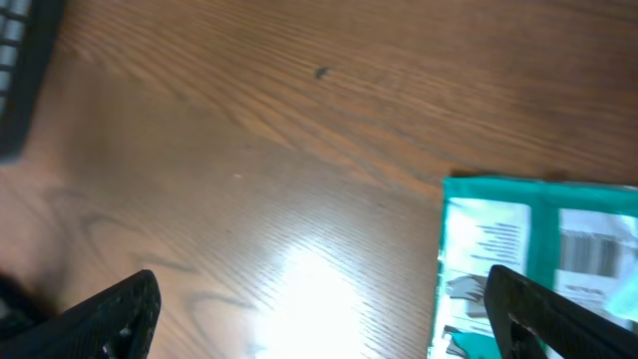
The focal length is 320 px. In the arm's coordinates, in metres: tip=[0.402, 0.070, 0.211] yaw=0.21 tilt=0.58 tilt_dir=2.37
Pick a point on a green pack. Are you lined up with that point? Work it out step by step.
Green pack: pixel (554, 229)
Where the gripper would land: (398, 226)
Offset right in the picture: about 0.118 m
Offset up in the picture: about 0.003 m
Picture right, in the arm's axes = (cos(yaw), sin(yaw)) = (cos(0.21), sin(0.21)) = (0.978, 0.208)
Picture up, in the arm's axes = (-sin(yaw), cos(yaw)) = (-0.208, 0.978)
Move = offset right * picture right + offset up * picture up = 0.118 * (0.978, 0.208) + 0.003 * (-0.208, 0.978) = (0.115, 0.027) m
Goal = tip + move = (0.402, 0.070) + (0.115, 0.027) = (0.517, 0.097) m
Length of the move = sqrt(0.115^2 + 0.027^2) = 0.118 m
Lined up (within 0.02 m)? 0.118 >= 0.02, so no
